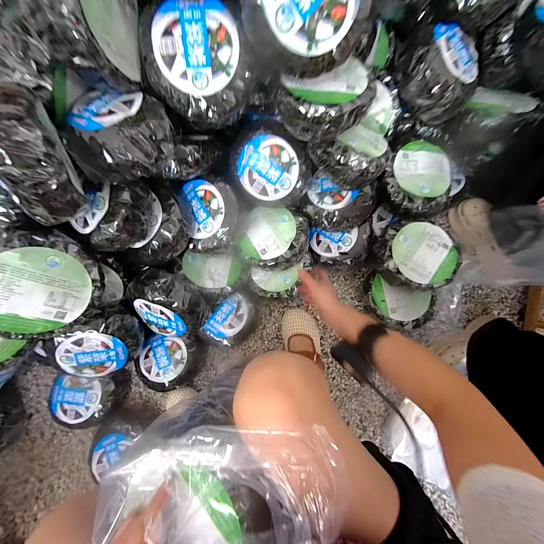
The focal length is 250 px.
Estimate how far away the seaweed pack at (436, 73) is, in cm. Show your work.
Endpoints: (438, 22), (438, 123)
True size: about 22.7 cm
Size in pixels = 123 - 22 = 101 px
Depth = focal length * true size / size in pixels = 250 * 22.7 / 101 = 56.2 cm
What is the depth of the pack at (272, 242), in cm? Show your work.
Endpoints: (235, 239), (308, 239)
True size: about 19.4 cm
Size in pixels = 308 - 235 = 73 px
Depth = focal length * true size / size in pixels = 250 * 19.4 / 73 = 66.4 cm
